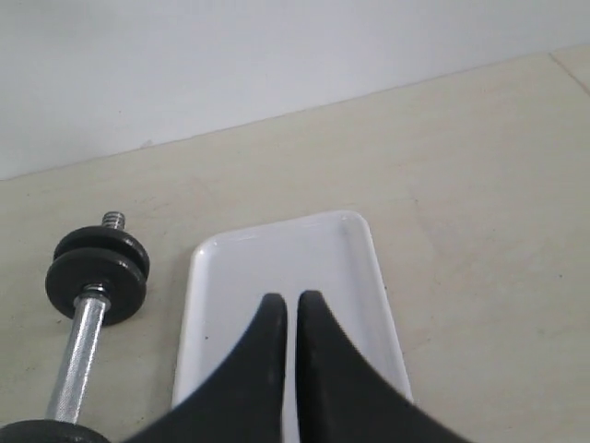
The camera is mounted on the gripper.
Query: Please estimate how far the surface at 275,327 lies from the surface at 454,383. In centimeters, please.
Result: About 32 centimeters.
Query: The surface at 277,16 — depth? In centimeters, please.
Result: About 56 centimeters.
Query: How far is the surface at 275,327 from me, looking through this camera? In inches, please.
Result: About 4 inches.
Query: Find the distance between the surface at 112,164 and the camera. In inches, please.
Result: About 26 inches.
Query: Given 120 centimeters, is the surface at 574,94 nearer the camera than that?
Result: Yes.
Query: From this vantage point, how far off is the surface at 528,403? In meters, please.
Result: About 0.34 meters.
